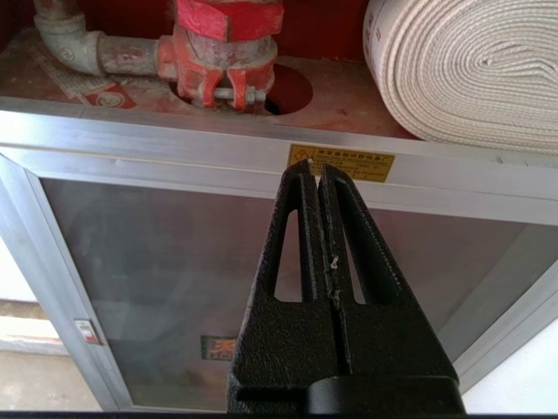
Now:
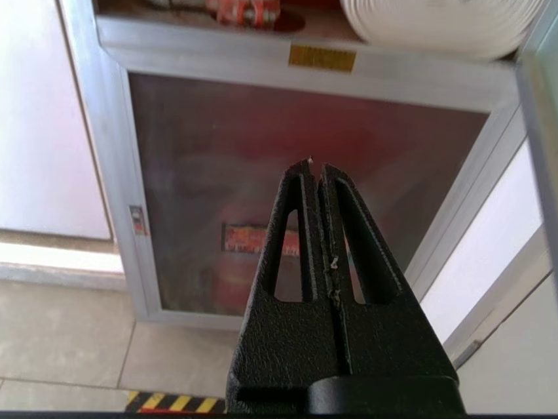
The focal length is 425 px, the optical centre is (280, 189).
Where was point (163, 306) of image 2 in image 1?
[135, 403]
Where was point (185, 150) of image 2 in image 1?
[141, 265]
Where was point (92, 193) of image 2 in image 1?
hidden
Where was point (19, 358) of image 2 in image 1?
out of view
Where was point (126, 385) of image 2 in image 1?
out of view
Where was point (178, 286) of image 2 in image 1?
[152, 385]
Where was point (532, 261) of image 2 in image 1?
out of view
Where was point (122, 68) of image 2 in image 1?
[30, 175]
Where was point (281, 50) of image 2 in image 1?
[274, 153]
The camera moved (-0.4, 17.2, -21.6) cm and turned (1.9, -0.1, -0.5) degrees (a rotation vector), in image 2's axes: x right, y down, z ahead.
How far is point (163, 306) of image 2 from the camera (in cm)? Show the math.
Same point in image 1: (135, 403)
Lens distortion: small
Corrected for the turn = (135, 403) rotated by (-1.9, 0.1, 0.5) degrees = (131, 420)
Shift in y = 420 - 306 = 114 px
Pixels from centre = 420 - 189 = 231 px
Depth = (focal length · move down - pixels from centre · move ahead) / shift = (425 · 17.2 - 231 · (-21.6)) / 114 = (7310 - (-4989.6)) / 114 = 12299.6 / 114 = 107.9 cm
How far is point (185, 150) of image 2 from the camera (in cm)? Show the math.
Same point in image 1: (141, 265)
Lens distortion: small
Corrected for the turn = (141, 265) rotated by (-1.9, 0.1, 0.5) degrees = (140, 278)
Shift in y = 278 - 150 = 128 px
Pixels from centre = 278 - 189 = 89 px
Depth = (focal length · move down - pixels from centre · move ahead) / shift = (425 · 17.2 - 89 · (-21.6)) / 128 = (7310 - (-1922.4)) / 128 = 9232.4 / 128 = 72.1 cm
